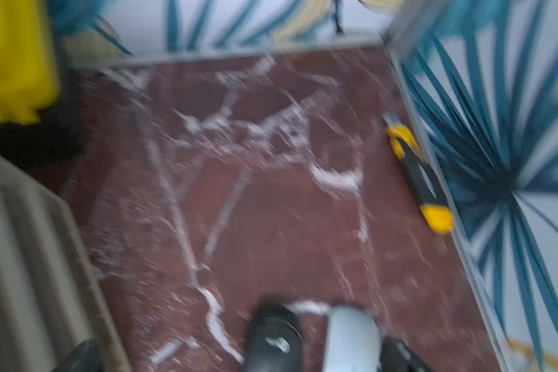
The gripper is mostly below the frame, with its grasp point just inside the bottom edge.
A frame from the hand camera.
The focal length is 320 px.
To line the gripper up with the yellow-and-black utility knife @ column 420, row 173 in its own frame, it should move 8.9 inches right and 3.8 inches down.
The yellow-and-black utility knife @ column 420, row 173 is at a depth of 16.1 inches.
